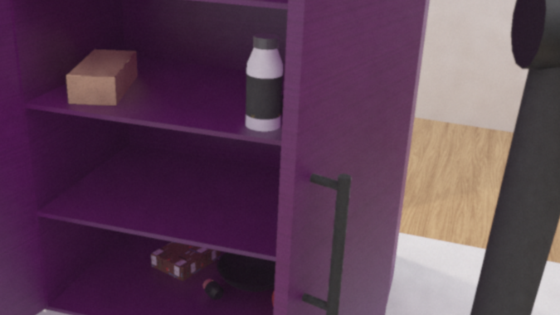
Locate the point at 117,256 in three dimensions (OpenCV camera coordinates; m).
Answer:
(-0.279, 0.170, 1.127)

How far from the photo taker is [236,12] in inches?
40.32

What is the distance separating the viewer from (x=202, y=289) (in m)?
1.048

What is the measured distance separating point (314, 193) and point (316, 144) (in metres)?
0.046

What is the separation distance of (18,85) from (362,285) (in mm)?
506

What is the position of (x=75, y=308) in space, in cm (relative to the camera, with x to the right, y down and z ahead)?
(-30.7, 22.8, 98.9)

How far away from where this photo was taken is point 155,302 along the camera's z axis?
101.1 centimetres

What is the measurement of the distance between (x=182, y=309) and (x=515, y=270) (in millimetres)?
555

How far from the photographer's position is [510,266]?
1.968ft

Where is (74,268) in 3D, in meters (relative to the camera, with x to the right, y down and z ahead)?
(-0.328, 0.178, 1.048)

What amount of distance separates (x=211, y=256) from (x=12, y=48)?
47.1cm

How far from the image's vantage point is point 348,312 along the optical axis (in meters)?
0.711

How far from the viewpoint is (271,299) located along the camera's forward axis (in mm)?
1032

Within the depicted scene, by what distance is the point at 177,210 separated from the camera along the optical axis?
3.119 feet

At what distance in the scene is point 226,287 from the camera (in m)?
1.057

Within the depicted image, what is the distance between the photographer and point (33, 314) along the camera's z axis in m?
0.973

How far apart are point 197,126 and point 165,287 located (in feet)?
1.152

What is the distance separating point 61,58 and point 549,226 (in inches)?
26.80
